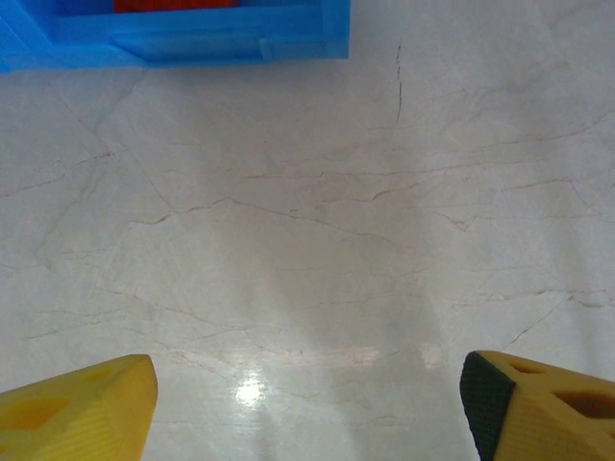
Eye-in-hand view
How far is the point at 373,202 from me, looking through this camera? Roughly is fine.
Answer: 9 inches
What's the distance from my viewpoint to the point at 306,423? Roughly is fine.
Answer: 10 inches
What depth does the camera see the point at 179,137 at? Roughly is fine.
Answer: 9 inches
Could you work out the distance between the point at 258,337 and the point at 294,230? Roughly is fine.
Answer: 3 inches
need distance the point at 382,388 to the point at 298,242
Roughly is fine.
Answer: 4 inches
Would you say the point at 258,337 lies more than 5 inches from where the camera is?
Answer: yes
